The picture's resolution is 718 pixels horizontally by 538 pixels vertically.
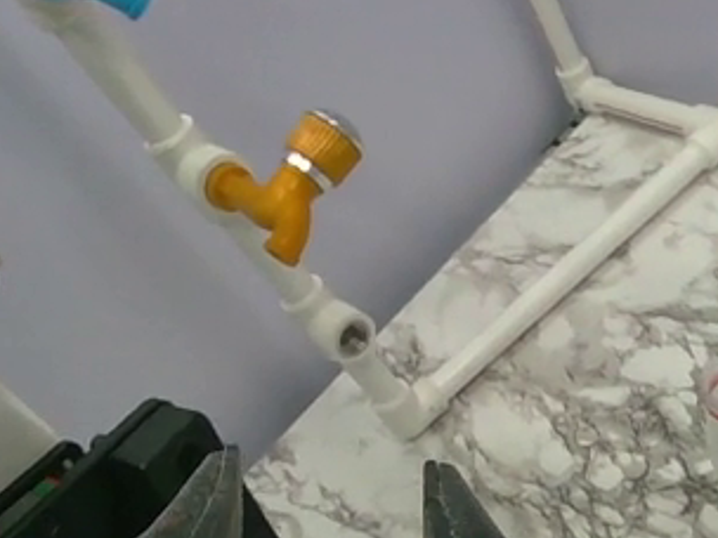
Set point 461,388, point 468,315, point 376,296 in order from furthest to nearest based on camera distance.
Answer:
point 376,296 → point 468,315 → point 461,388

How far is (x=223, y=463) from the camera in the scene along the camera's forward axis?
14.2 centimetres

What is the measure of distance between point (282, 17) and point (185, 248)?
20.3 centimetres

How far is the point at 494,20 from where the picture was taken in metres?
0.90

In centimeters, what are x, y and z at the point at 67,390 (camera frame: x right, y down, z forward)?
(-23.4, 9.9, 74.4)

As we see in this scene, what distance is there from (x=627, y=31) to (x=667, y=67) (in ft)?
0.16

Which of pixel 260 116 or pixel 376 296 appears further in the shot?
pixel 376 296

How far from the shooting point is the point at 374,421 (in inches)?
31.07

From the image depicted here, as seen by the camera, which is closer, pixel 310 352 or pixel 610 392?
pixel 610 392

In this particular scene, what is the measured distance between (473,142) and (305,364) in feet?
0.89

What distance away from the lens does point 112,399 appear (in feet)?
2.52

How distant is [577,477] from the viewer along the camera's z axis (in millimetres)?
642

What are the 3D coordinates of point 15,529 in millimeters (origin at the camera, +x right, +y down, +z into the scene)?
(-70, 53, 185)

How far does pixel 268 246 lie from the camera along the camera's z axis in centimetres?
48.4

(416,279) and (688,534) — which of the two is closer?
(688,534)

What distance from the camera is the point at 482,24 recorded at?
89.2cm

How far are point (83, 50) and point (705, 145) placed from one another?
0.51m

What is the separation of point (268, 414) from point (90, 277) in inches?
8.66

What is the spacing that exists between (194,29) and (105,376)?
0.934 ft

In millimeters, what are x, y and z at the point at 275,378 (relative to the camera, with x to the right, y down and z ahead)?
(-78, 103, 857)

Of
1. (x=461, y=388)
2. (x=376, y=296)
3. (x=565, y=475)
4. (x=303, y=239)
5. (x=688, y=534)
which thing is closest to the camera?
(x=303, y=239)

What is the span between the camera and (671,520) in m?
0.58

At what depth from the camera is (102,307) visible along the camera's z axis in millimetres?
745
